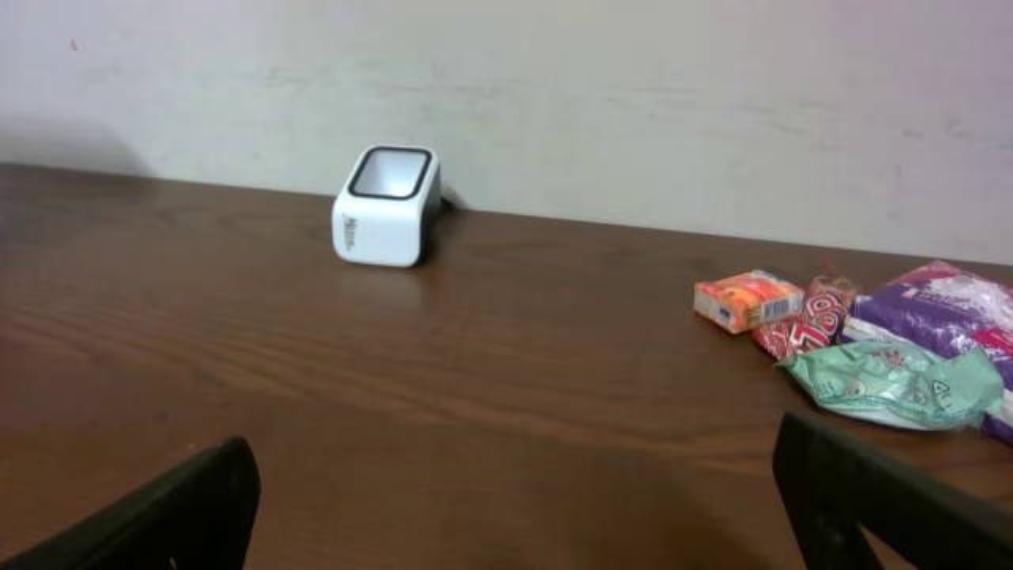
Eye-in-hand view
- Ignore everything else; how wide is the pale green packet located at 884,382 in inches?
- 2.2 inches
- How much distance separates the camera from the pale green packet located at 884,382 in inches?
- 13.4 inches
